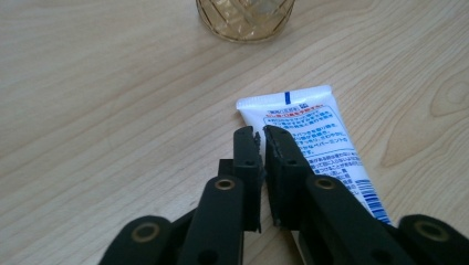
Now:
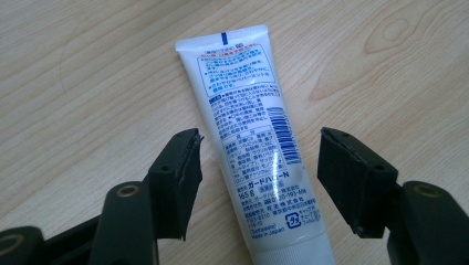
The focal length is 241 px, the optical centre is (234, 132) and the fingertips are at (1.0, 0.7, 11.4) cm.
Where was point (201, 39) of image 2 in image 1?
[264, 98]
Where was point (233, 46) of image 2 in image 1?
[297, 106]
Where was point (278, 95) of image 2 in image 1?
[361, 164]
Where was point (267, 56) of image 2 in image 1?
[339, 119]
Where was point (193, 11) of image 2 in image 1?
[249, 69]
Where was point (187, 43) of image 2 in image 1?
[249, 102]
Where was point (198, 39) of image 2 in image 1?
[261, 98]
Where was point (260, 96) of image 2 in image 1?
[345, 166]
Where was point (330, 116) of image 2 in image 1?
[407, 185]
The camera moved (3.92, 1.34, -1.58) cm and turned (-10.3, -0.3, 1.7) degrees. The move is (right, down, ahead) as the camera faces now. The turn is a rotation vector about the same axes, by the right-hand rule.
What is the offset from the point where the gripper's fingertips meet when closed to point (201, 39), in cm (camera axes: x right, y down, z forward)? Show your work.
In image 1: (264, 98)
Lens distortion: small
Corrected for the turn = (264, 98) rotated by (10.3, 0.3, -1.7) degrees = (265, 51)
Disparity in x = 265 - 201 = 64 px
Pixels from centre = 265 - 234 = 31 px
Depth = (focal length * move right - pixels from centre * move ahead) / disparity = (241 * 3.92 - 31 * (-1.58)) / 64 = (944.72 - (-48.98)) / 64 = 993.7 / 64 = 15.5 cm
Right of the camera = (x - centre x) * depth / focal length = (201 - 234) * 15.5 / 241 = -2.1 cm
Down from the camera = (y - centre y) * depth / focal length = (39 - 132) * 15.5 / 241 = -6.0 cm
From the fingertips = (right, down, depth) - fingertips = (-2.1, -6.0, 15.5) - (1.0, 0.7, 11.4) = (-3.1, -6.7, 4.1) cm
Would the fingertips close on that exact spot? no
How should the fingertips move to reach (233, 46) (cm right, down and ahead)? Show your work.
In image 1: (297, 106)
Lens distortion: small
Corrected for the turn = (297, 106) rotated by (10.3, 0.3, -1.7) degrees = (299, 59)
Disparity in x = 299 - 233 = 66 px
Pixels from centre = 299 - 234 = 65 px
Depth = (focal length * move right - pixels from centre * move ahead) / disparity = (241 * 3.92 - 65 * (-1.58)) / 66 = (944.72 - (-102.7)) / 66 = 1047.42 / 66 = 15.9 cm
Right of the camera = (x - centre x) * depth / focal length = (233 - 234) * 15.9 / 241 = -0.1 cm
Down from the camera = (y - centre y) * depth / focal length = (46 - 132) * 15.9 / 241 = -5.7 cm
From the fingertips = (right, down, depth) - fingertips = (-0.1, -5.7, 15.9) - (1.0, 0.7, 11.4) = (-1.1, -6.4, 4.5) cm
Would the fingertips close on that exact spot? no
